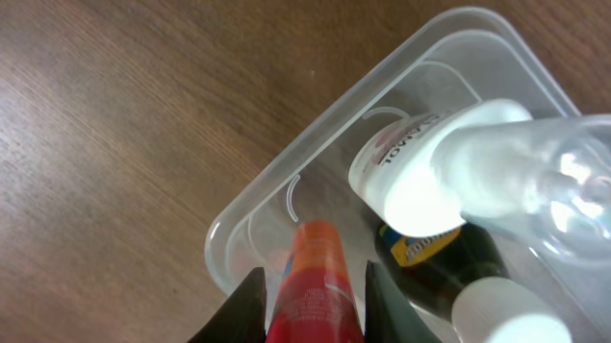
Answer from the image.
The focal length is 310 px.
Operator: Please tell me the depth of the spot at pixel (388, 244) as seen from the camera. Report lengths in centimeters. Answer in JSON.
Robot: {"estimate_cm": 17.6}
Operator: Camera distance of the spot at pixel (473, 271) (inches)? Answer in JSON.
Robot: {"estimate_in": 5.0}
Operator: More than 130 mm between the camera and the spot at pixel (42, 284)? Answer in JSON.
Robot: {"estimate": true}
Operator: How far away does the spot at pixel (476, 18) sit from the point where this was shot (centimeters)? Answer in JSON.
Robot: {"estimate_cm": 10.0}
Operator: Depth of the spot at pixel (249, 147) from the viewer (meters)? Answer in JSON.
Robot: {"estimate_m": 0.205}
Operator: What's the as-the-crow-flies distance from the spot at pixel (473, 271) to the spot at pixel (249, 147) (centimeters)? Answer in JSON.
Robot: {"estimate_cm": 14.2}
